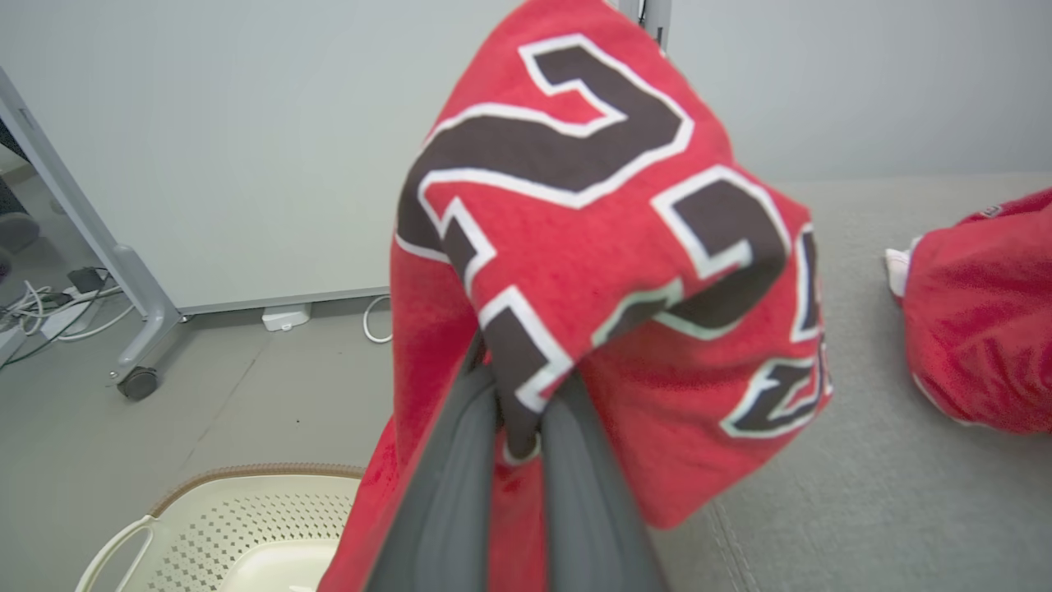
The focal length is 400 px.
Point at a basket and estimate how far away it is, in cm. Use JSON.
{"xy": [239, 527], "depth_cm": 47.9}
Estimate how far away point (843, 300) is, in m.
0.279
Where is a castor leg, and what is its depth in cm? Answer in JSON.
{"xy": [136, 381], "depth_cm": 73.5}
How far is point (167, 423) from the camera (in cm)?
70.0
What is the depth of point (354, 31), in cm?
57.7
